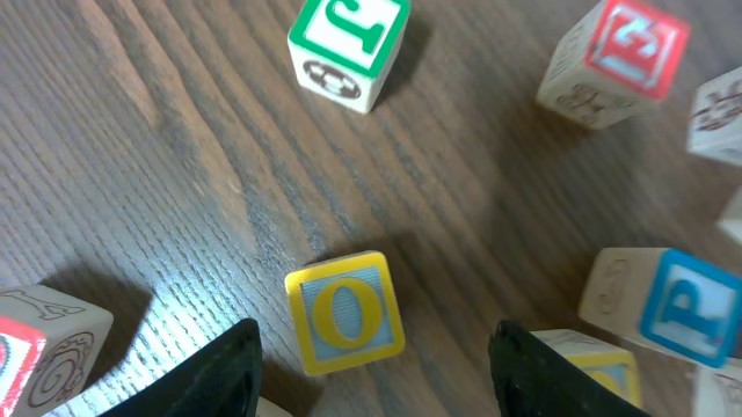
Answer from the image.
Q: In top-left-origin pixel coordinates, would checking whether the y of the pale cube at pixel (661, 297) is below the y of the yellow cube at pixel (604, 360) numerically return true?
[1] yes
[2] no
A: 1
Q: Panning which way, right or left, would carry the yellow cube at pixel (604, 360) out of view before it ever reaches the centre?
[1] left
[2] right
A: 1
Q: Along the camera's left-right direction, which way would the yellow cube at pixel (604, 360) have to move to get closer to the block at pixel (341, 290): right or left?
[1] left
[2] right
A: 1
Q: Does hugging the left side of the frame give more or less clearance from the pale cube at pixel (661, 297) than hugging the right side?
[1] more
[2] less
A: 1
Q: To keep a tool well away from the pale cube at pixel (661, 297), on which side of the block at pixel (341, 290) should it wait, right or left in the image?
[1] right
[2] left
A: 2
